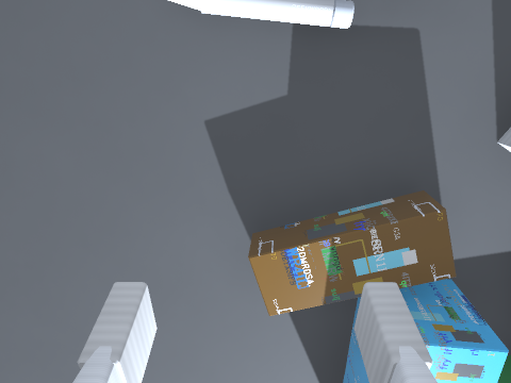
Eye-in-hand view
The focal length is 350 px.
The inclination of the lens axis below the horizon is 70°.
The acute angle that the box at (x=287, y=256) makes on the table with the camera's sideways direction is 17°.
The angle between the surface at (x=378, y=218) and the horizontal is 90°.
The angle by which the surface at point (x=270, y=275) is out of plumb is 90°.
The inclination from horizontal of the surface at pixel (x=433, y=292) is 90°.
